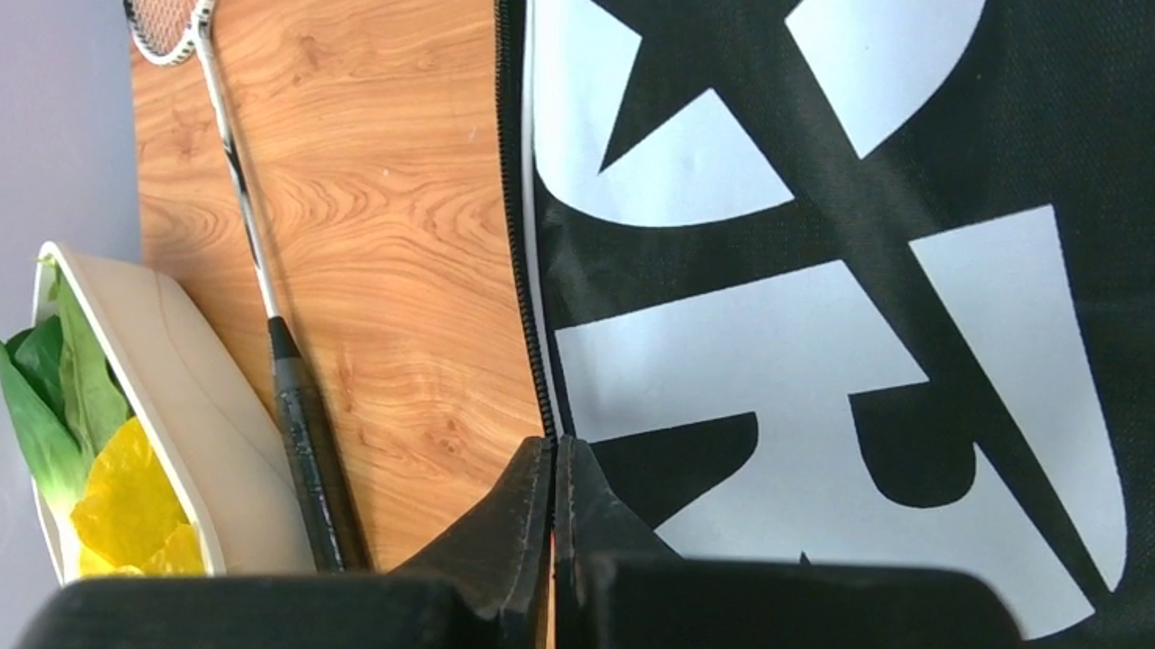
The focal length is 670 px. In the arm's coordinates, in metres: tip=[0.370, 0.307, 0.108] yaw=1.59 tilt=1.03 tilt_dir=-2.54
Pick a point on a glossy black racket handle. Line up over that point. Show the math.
Glossy black racket handle: at (334, 527)
Spot straight below the gripper: (710, 413)
Offset right in the picture ≈ -0.228 m
Offset up in the picture ≈ -0.083 m
Picture right, in the arm's axes = (cos(yaw), sin(yaw)) = (cos(1.59), sin(1.59)) = (-0.019, 1.000)
Picture up, in the arm's axes = (-sin(yaw), cos(yaw)) = (-1.000, -0.019)
Move = offset right × picture right + offset up × picture up = -0.228 × (-0.019, 1.000) + (-0.083) × (-1.000, -0.019) = (0.087, -0.226) m
Goal = tip + move = (0.370, 0.307) + (0.087, -0.226) = (0.457, 0.081) m
Distance to move = √(0.087² + (-0.226)²) = 0.242 m
Lined up before moving (within 0.02 m)? 0.242 ≥ 0.02, so no
